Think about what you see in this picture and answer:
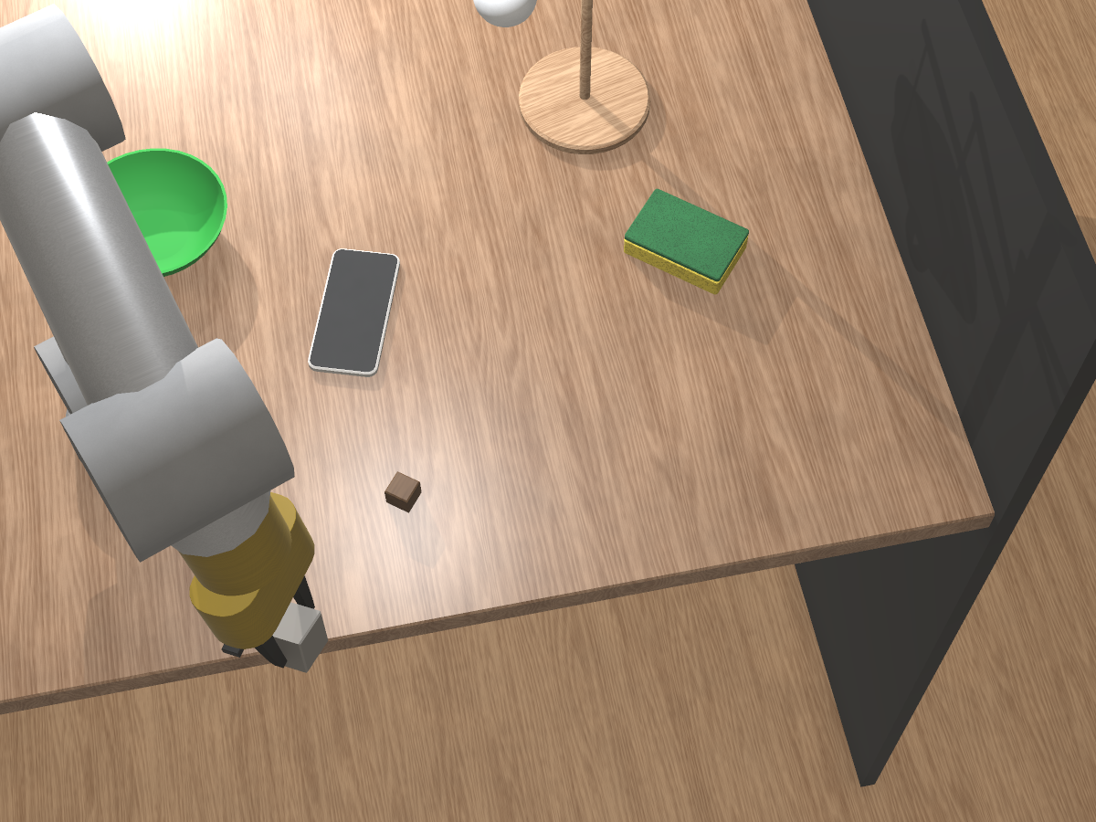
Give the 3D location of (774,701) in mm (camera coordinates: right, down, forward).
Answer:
(317, 408, 2402)

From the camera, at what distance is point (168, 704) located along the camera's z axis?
240.3 cm

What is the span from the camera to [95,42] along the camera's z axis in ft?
6.251

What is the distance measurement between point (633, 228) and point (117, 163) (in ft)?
1.765

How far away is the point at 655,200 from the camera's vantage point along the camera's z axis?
175.9cm

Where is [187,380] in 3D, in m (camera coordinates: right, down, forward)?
(-0.225, -0.019, 1.068)

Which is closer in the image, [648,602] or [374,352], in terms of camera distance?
[374,352]

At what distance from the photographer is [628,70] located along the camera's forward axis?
1864 mm

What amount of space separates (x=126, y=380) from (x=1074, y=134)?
2.196 m

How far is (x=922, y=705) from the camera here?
94.41 inches

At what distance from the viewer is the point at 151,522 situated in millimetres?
1055

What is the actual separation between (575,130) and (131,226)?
30.67 inches

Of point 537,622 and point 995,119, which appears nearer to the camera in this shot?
point 995,119

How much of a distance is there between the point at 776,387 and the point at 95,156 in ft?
2.529

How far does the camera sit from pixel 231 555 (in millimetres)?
1145

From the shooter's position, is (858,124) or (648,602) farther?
(648,602)

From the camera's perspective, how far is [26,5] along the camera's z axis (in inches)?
76.09

